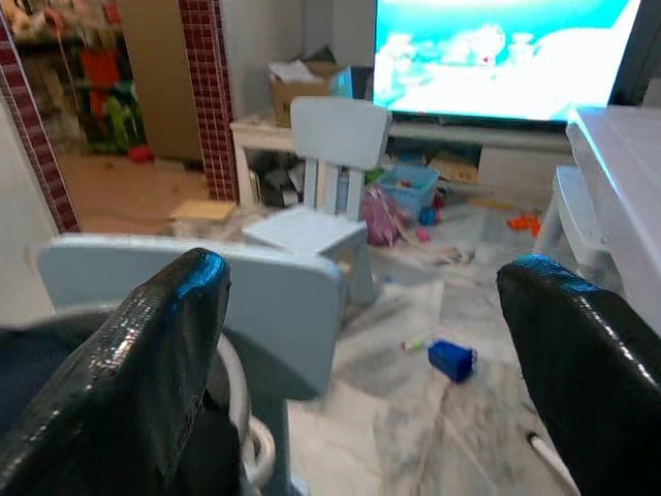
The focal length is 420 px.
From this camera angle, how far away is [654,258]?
30.3cm

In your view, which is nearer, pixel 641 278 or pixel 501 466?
pixel 641 278

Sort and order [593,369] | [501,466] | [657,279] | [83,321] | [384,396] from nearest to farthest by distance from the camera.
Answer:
[593,369]
[657,279]
[83,321]
[501,466]
[384,396]

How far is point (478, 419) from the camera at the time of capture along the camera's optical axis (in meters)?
1.06

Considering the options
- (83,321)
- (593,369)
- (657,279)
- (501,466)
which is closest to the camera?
(593,369)

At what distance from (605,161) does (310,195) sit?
3.485ft

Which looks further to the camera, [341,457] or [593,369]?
[341,457]

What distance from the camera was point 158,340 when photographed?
65 mm

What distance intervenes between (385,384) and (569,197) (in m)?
0.71

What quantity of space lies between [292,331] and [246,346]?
0.07 metres

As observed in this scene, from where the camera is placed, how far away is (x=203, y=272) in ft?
0.29

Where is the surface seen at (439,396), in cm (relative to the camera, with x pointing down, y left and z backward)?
(41.8, -29.1, -112.3)

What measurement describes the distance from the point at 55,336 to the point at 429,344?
106.1 cm

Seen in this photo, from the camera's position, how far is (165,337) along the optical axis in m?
0.07

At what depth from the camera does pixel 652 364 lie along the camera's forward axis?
0.200 feet

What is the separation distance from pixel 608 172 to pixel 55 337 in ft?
2.09

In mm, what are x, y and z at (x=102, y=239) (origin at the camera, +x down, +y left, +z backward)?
(-5, 287, -511)

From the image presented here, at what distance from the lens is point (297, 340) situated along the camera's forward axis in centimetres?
49.2

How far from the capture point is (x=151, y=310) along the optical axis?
0.07m

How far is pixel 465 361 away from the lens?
3.759ft

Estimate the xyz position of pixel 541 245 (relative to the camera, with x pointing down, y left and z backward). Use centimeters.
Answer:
(0.8, -68.8, -135.6)

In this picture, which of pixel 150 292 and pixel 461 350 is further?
pixel 461 350
